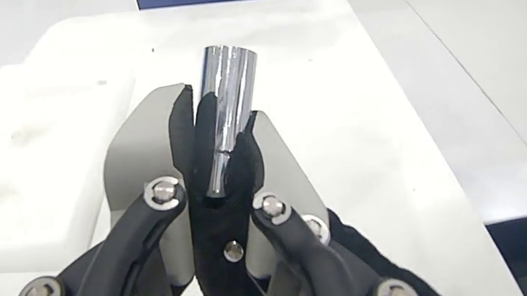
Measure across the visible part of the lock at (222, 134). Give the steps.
Real size ≈ 5.4 cm
Opposite edges: (217, 198), (231, 46)
Apparent size = sqrt((231 - 217)^2 + (198 - 46)^2) = 153 px
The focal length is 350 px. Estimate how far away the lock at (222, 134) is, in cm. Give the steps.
Depth = focal length * real size / apparent size = 350 * 5.4 / 153 = 12.4 cm
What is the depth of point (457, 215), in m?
0.32
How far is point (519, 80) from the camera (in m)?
1.33
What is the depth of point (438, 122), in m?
1.23
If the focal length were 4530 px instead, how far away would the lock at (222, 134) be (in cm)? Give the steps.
Depth = focal length * real size / apparent size = 4530 * 5.4 / 153 = 159.9 cm
